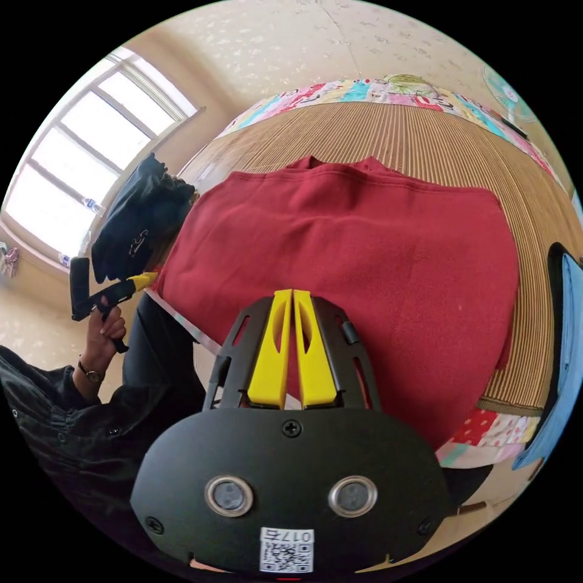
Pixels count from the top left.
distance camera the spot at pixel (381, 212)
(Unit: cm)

25.0 centimeters

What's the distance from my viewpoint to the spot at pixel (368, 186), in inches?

10.7 inches

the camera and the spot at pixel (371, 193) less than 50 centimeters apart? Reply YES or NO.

YES

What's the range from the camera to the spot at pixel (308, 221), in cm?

28.2 centimeters

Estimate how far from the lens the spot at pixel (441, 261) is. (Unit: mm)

174 millimeters

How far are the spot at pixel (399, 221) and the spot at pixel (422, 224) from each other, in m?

0.040 meters

